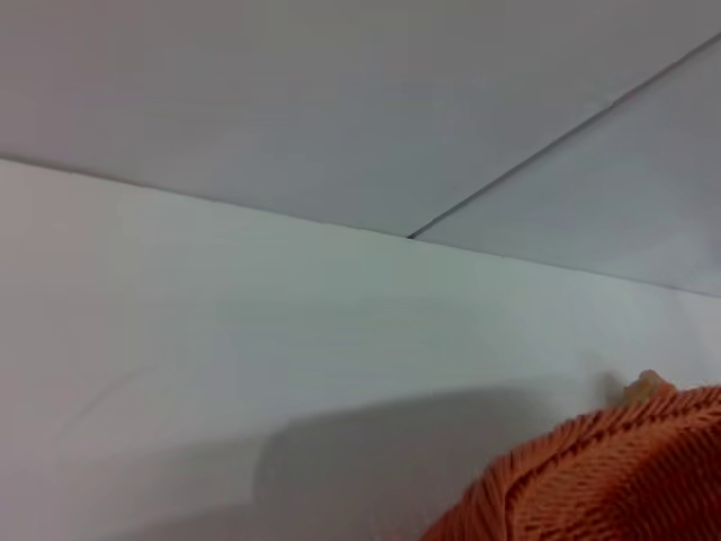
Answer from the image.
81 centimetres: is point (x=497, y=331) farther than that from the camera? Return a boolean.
false

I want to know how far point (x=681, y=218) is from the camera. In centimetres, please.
around 49.6 centimetres

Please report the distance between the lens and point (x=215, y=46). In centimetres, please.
around 23.3 centimetres

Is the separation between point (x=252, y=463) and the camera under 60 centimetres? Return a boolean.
true

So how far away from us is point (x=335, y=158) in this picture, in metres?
around 0.312 metres

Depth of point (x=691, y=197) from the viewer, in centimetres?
around 46.4 centimetres

